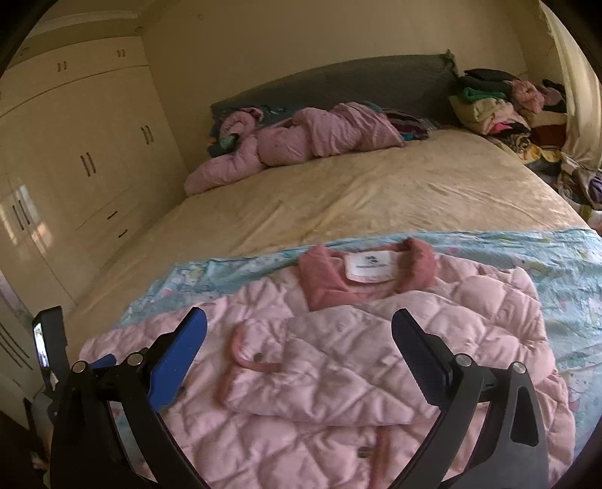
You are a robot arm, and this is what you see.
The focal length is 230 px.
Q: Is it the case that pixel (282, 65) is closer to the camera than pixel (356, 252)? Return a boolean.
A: False
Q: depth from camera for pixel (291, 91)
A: 1.5m.
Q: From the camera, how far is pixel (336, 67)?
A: 1.4m.
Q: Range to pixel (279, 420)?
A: 0.2m.
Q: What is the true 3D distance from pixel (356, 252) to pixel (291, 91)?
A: 1.7m.
